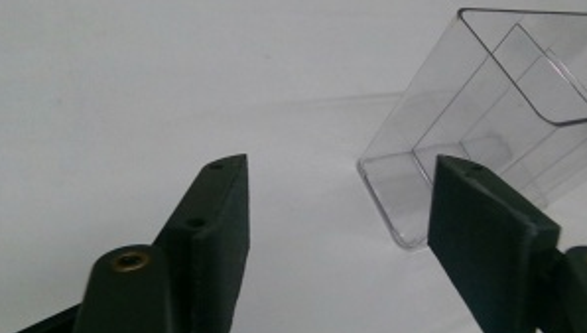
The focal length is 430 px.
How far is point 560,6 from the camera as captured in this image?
46.9 centimetres

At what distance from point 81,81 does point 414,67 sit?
21.9cm

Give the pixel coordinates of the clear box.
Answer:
(513, 127)

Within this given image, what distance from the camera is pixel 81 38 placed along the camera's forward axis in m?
0.236

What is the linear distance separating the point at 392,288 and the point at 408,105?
89 mm

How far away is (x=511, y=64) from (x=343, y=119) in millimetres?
96

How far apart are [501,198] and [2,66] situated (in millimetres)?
229

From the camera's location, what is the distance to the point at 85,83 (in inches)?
8.66

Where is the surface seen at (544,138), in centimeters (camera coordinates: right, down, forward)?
(8.9, -1.0, 14.8)

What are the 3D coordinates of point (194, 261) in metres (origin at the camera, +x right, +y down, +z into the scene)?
(-0.017, 0.016, 0.074)

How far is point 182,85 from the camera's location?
0.779ft

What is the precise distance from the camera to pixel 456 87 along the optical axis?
0.174 m

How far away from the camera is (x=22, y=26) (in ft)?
0.755

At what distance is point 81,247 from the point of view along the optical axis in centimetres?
17.3

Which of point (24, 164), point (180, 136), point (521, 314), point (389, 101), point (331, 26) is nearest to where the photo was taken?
point (521, 314)

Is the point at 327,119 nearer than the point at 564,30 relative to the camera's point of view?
No

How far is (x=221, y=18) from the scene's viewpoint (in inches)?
11.01

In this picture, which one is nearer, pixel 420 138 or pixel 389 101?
pixel 420 138
